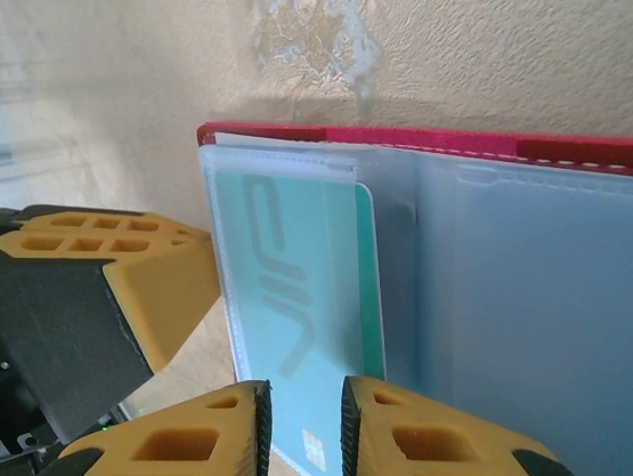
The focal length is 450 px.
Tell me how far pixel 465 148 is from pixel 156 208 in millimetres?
157

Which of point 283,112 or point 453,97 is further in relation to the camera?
point 283,112

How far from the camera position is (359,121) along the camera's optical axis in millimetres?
94

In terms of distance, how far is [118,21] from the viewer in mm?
173

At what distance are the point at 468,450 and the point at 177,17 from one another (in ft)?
0.460

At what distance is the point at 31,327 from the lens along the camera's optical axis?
0.373ft

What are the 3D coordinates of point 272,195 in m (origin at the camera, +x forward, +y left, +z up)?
(0.104, 0.010, 0.010)

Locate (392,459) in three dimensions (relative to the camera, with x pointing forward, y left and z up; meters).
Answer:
(0.062, -0.010, -0.030)

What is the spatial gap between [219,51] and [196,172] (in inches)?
1.83

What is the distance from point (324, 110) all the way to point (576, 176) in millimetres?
55

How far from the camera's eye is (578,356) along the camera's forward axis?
0.070 metres

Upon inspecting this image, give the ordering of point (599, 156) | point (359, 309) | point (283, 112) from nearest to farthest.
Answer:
point (599, 156) → point (359, 309) → point (283, 112)

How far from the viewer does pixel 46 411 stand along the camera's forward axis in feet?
0.401

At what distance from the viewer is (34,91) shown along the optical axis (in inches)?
12.84

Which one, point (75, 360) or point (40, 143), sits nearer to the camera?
point (75, 360)

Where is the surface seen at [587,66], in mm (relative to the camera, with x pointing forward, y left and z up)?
(61, -37, 23)

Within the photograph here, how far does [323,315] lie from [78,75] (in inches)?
8.31

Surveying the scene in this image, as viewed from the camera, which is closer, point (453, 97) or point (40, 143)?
point (453, 97)

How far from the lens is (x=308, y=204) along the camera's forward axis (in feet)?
0.313

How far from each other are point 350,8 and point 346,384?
74 millimetres

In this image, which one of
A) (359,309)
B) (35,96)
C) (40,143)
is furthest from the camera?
(40,143)

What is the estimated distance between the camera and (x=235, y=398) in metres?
0.080

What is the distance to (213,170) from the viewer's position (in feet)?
0.391
